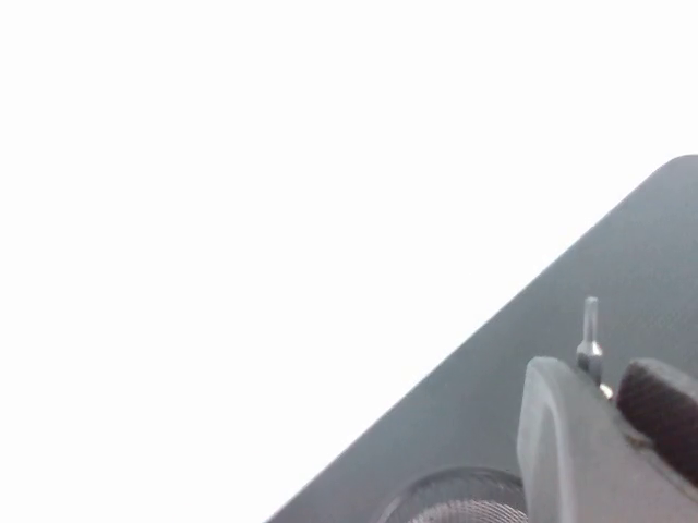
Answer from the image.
[INFO] pixel (687, 347) depth estimate: 35 centimeters
[INFO] pixel (676, 309) observed depth: 37 centimeters
[INFO] camera depth of pixel (537, 414): 10 centimeters
[INFO] estimated 3D distance, pixel (537, 414) to pixel (650, 428): 2 centimeters
[INFO] pixel (656, 393) distance to camera: 10 centimeters
[INFO] sensor-to-pixel (553, 401) distance: 9 centimeters
[INFO] estimated depth of pixel (598, 402): 9 centimeters
